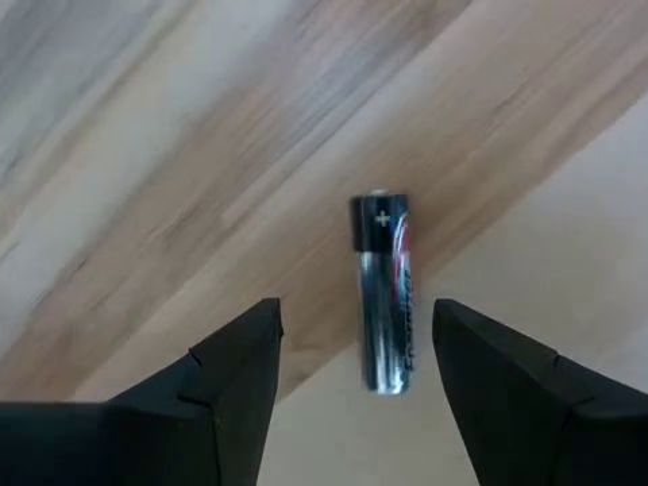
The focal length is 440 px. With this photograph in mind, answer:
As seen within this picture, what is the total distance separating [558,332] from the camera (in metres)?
0.112

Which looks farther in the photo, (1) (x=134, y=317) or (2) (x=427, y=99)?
(1) (x=134, y=317)

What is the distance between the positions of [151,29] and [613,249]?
12.8 centimetres

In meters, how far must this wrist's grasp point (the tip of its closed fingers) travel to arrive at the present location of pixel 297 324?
0.022

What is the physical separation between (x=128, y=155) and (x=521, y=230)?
0.106m

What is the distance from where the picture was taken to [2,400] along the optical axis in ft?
0.484

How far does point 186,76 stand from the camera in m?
0.113

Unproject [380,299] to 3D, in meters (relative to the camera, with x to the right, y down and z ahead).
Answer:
(0.014, 0.014, 0.109)

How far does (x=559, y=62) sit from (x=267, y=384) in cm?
9.6

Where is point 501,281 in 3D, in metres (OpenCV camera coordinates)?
(0.045, 0.010, 0.112)

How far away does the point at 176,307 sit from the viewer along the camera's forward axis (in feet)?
0.423

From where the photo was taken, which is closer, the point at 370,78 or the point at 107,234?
the point at 370,78

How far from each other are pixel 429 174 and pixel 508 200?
2.0cm

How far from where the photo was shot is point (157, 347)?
133 mm

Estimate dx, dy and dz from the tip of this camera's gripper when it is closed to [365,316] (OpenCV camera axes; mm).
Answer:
(2, -1, 3)

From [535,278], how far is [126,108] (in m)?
0.117

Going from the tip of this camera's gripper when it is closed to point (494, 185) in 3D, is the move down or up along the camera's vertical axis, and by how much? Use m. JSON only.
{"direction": "up", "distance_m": 0.034}

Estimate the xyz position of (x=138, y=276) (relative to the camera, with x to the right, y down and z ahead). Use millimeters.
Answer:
(-55, 10, 129)

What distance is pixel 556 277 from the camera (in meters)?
0.110

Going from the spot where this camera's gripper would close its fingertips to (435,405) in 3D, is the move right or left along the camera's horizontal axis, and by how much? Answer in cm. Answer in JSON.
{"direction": "right", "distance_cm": 2.3}

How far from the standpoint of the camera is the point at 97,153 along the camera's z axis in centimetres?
12.2

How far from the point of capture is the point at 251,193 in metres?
0.117

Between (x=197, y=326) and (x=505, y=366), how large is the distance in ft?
0.291

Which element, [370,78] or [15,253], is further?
[15,253]

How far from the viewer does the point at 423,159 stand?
0.109 meters
